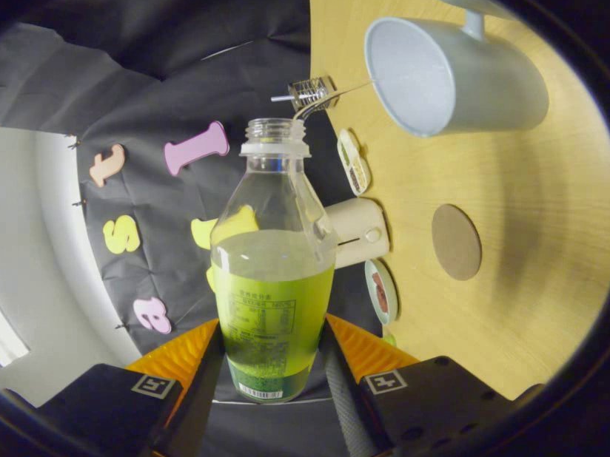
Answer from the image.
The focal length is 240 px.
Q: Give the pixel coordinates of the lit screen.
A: not visible
Q: What depth would a depth sensor at the camera report for the round brown coaster?
A: 0.262 meters
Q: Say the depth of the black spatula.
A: no black spatula in this image
Q: What depth does the camera see the spot at pixel (126, 72) at?
A: 0.546 meters
